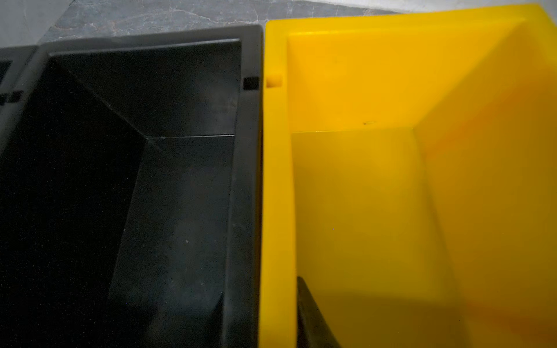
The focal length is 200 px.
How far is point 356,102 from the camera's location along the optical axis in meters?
0.13

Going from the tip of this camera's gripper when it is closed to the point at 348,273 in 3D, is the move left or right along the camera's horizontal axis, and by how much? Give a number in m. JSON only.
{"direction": "right", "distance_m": 0.053}

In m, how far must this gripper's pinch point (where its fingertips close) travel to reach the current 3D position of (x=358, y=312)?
0.07

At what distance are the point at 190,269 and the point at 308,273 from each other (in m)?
0.08

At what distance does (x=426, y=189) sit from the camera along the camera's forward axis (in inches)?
5.31

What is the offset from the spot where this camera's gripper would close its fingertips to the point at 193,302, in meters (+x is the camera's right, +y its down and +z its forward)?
(-0.046, 0.027, 0.032)

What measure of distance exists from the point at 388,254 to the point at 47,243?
20.0 centimetres

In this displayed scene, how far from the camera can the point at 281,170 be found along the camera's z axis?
0.07 metres

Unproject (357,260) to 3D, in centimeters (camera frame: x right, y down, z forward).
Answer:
(5.9, 5.3, 12.6)

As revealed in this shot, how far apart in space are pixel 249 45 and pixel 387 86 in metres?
0.08

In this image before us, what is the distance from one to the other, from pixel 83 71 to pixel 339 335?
8.22 inches

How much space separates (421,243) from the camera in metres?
0.13

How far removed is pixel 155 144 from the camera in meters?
0.17

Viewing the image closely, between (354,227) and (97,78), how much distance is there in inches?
7.29

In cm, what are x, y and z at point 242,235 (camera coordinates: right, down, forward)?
(-0.9, 2.0, 6.9)

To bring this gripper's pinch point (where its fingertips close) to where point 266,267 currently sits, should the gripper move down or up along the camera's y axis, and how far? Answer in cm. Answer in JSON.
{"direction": "up", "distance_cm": 2.4}

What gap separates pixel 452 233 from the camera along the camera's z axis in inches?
4.70

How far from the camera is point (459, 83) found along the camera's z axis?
11.0 cm

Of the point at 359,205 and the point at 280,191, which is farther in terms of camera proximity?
the point at 359,205

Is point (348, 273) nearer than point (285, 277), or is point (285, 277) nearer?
point (285, 277)

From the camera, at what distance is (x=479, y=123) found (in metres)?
0.10

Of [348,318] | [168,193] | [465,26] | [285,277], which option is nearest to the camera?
[285,277]

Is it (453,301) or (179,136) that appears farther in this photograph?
(179,136)

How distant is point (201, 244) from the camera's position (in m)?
0.14

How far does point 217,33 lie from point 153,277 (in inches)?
5.85

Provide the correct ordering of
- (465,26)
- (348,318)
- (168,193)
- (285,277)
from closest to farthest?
1. (285,277)
2. (465,26)
3. (348,318)
4. (168,193)

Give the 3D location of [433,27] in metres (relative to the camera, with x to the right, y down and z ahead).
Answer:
(0.077, -0.063, 0.090)
